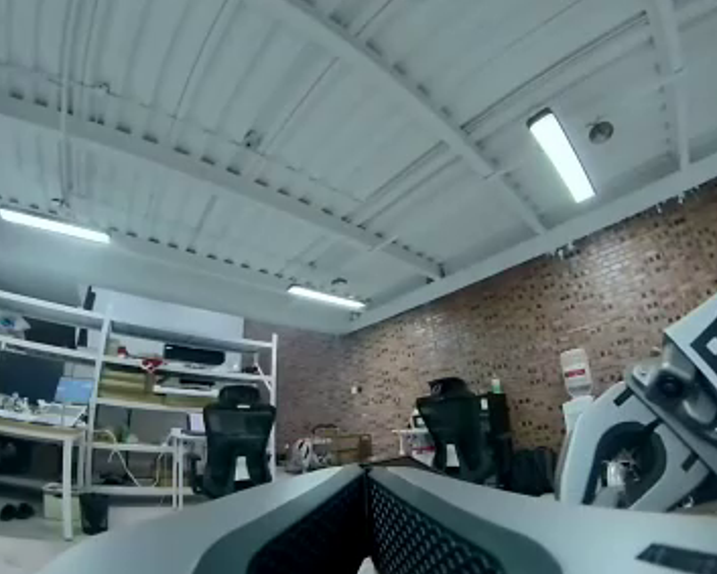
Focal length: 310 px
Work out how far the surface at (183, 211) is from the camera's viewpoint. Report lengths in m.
around 2.94 meters

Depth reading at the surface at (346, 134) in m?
around 2.32 meters

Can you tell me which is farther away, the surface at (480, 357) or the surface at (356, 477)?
the surface at (480, 357)

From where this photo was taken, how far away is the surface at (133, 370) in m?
around 2.62 meters

